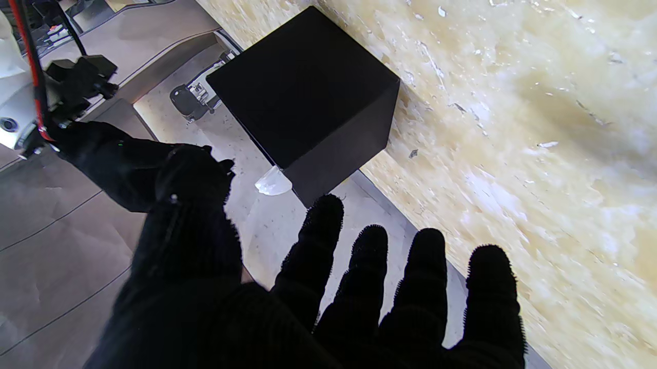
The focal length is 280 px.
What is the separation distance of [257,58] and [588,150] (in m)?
0.291

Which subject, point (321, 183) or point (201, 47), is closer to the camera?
point (321, 183)

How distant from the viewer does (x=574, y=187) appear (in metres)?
0.194

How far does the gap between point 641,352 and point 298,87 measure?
0.399 meters

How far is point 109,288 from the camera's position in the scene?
0.558 metres

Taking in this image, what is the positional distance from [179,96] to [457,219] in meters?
0.769

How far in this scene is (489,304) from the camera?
10.6 cm

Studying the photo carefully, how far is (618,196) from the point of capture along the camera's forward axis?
17.1cm

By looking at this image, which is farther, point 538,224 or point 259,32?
point 259,32

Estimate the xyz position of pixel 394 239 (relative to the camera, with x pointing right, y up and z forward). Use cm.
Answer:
(14.7, -10.7, 59.8)

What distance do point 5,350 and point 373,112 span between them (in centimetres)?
76.1

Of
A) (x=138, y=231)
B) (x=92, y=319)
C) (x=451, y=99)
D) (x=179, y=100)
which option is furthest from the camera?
(x=179, y=100)

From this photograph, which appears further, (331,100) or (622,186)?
(331,100)

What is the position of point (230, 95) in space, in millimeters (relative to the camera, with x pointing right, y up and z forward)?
(-98, 96, 287)

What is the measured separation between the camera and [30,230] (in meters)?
0.623

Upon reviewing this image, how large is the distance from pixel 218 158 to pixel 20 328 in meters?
0.495

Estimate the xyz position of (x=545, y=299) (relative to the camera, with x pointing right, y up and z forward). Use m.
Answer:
(0.258, -0.130, 0.326)

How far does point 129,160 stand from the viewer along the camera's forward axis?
26.0 cm

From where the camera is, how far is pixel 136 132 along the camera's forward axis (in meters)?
0.743

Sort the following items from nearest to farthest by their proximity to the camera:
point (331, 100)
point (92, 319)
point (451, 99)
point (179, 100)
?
1. point (451, 99)
2. point (331, 100)
3. point (92, 319)
4. point (179, 100)

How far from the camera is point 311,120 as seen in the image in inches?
10.59

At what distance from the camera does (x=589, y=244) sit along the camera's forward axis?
0.216 meters

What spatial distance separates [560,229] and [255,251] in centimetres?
50.0
